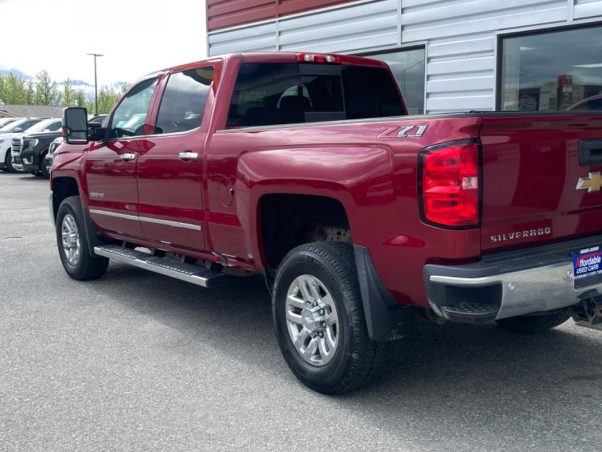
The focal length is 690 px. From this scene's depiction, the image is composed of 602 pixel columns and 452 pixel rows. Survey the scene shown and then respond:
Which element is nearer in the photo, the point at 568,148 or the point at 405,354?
the point at 568,148

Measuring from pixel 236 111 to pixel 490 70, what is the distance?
13.8ft

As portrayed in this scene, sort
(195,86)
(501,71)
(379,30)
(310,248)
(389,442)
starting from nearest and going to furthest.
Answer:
(389,442) → (310,248) → (195,86) → (501,71) → (379,30)

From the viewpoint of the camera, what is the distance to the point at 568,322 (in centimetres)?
529

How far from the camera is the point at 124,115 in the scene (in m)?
6.20

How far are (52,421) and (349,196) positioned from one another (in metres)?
1.93

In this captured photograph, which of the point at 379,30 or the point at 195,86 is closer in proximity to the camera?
the point at 195,86

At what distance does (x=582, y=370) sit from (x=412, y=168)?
198cm

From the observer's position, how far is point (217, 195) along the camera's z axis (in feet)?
15.4

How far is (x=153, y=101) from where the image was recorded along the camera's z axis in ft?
18.7

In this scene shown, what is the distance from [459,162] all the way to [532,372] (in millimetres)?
1797

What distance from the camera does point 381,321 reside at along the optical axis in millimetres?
3570

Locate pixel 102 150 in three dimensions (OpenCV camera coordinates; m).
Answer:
(-1.77, -0.68, 6.25)

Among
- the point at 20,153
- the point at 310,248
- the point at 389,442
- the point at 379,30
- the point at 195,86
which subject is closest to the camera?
the point at 389,442

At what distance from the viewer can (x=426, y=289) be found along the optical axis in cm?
327

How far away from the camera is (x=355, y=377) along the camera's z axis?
148 inches

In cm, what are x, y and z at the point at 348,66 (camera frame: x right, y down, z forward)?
(37, -124, 534)

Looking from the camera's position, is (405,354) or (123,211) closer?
(405,354)

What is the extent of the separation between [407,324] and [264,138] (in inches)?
57.1

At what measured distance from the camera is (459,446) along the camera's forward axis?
3.30 m

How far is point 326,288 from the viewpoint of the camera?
12.6 ft

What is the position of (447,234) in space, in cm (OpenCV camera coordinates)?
(68, 4, 318)

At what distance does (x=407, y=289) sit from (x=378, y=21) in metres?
6.78
